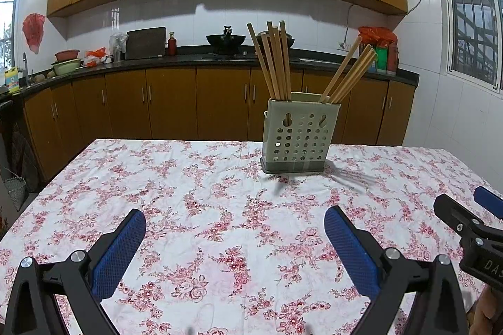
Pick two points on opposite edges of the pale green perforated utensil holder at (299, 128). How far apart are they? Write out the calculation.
True size ≈ 15.6 cm
Opposite edges: (297, 172), (303, 93)
Size in the image = √((303 - 297)² + (172 - 93)²) = 79 px
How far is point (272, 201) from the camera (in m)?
0.338
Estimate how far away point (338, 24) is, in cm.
173.7
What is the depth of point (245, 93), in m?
1.507
